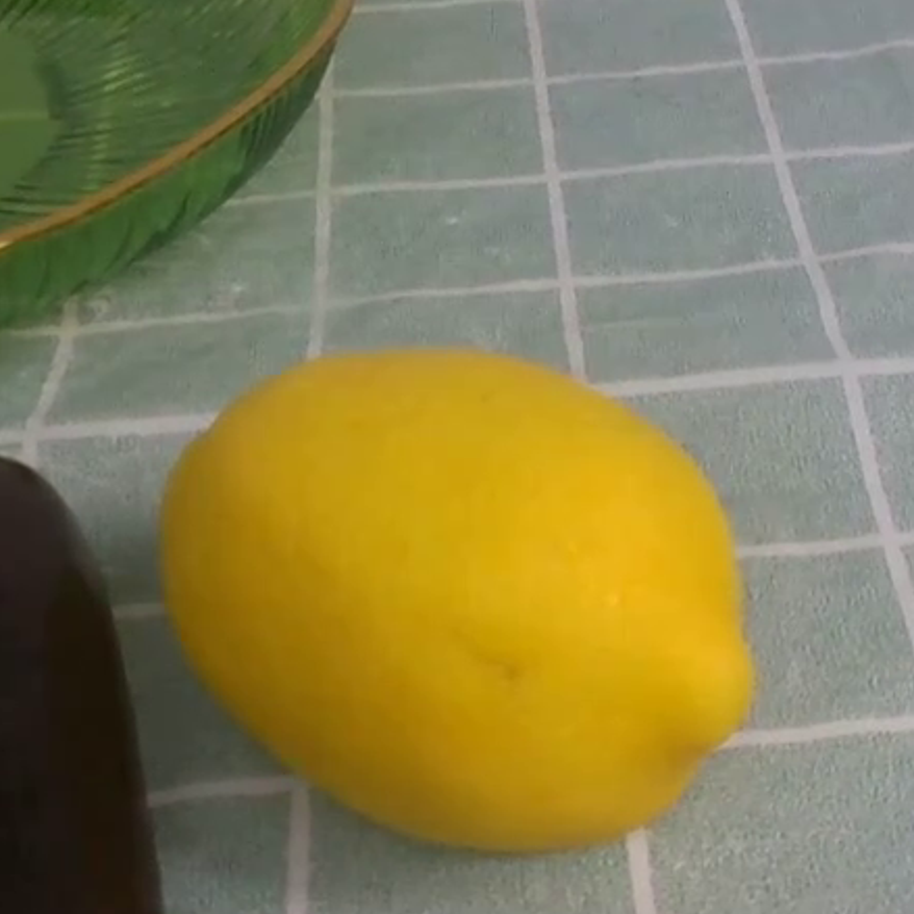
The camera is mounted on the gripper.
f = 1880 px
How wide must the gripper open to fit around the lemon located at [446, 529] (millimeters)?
80
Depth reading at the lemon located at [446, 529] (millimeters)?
237
